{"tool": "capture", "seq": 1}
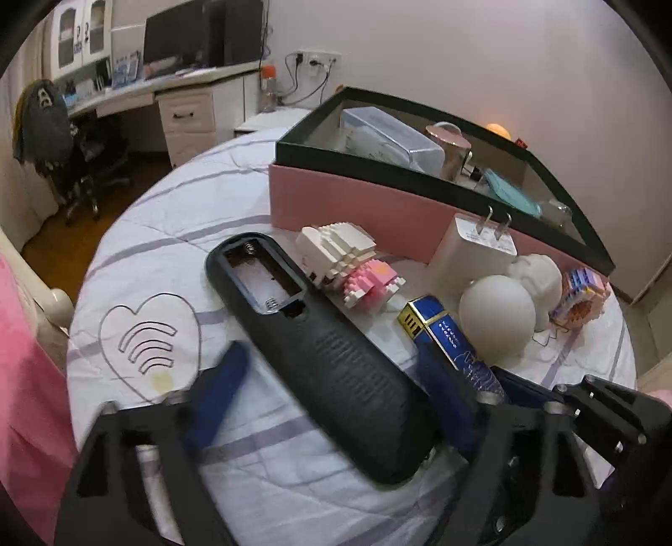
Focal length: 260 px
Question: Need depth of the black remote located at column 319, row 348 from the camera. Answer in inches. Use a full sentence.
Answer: The estimated depth of the black remote located at column 319, row 348 from the camera is 4.1 in.

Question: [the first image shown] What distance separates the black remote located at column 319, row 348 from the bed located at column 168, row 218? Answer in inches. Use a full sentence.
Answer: Going straight from the black remote located at column 319, row 348 to the bed located at column 168, row 218 covers 5.6 in.

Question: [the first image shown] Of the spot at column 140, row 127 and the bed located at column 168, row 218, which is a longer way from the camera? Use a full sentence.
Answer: Of the spot at column 140, row 127 and the bed located at column 168, row 218, the one farther from the camera is the spot at column 140, row 127.

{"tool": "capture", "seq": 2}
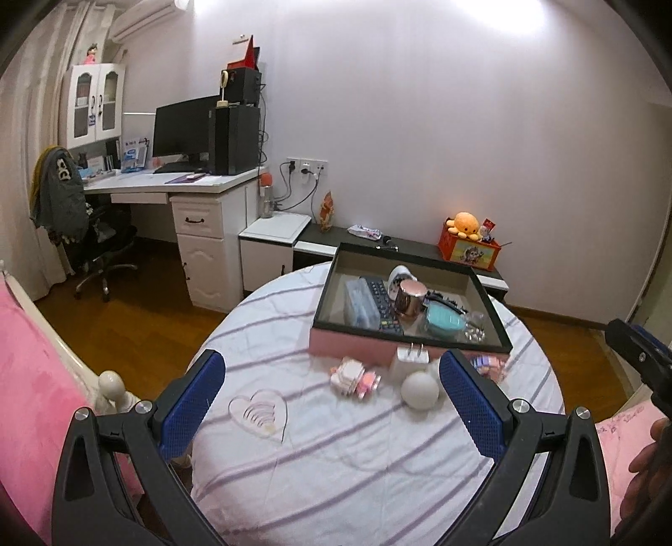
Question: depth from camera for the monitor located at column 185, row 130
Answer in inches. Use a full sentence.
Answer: The range from the camera to the monitor located at column 185, row 130 is 47.8 in.

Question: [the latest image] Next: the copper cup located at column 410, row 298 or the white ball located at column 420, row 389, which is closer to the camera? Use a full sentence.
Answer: Between the copper cup located at column 410, row 298 and the white ball located at column 420, row 389, the one closer to the camera is the white ball.

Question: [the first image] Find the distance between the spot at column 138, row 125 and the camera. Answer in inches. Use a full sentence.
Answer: From where the picture was taken, the spot at column 138, row 125 is about 53.5 in away.

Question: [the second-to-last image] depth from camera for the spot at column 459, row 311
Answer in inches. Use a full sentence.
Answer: From where the picture was taken, the spot at column 459, row 311 is about 4.9 in away.

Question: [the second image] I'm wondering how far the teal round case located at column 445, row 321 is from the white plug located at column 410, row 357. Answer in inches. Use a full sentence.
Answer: The distance from the white plug located at column 410, row 357 to the teal round case located at column 445, row 321 is 4.3 in.

